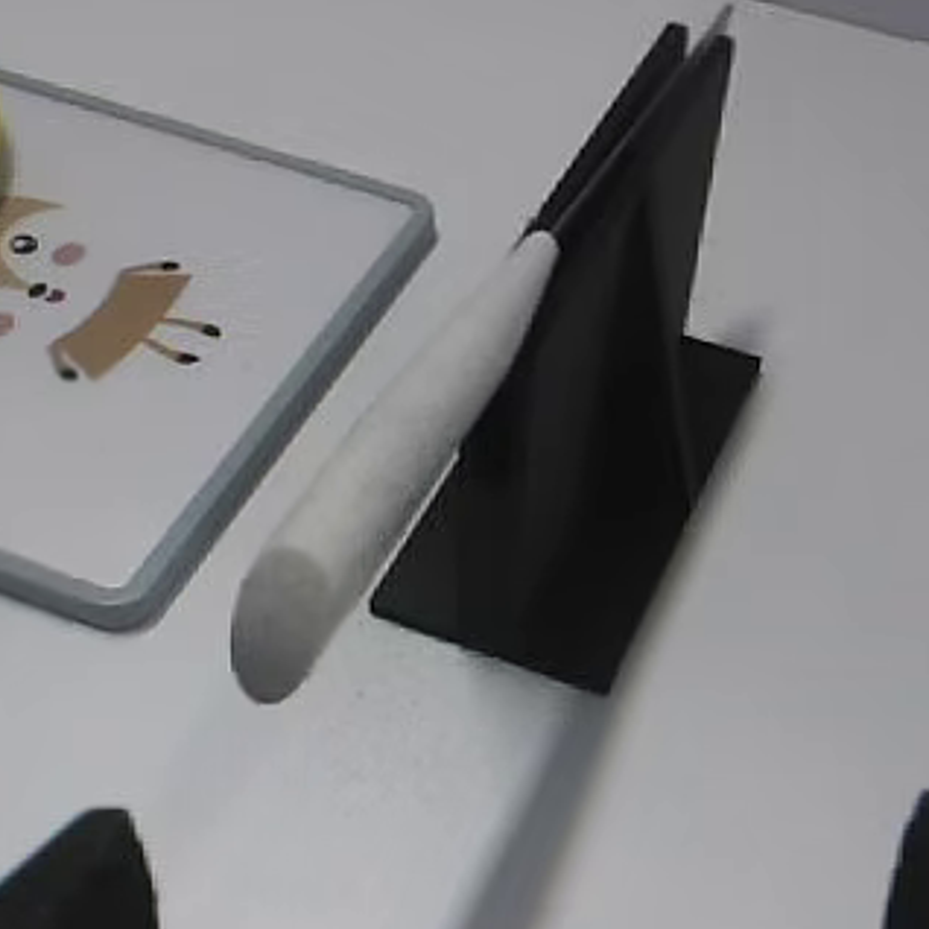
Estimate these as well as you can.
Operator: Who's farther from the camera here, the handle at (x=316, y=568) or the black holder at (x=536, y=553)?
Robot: The black holder is farther.
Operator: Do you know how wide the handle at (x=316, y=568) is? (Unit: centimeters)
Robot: It measures about 2.0 cm.
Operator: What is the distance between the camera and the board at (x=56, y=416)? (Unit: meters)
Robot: Depth: 0.471 m.
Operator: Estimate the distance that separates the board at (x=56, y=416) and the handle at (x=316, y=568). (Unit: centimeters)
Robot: Straight line: 24.5 cm.
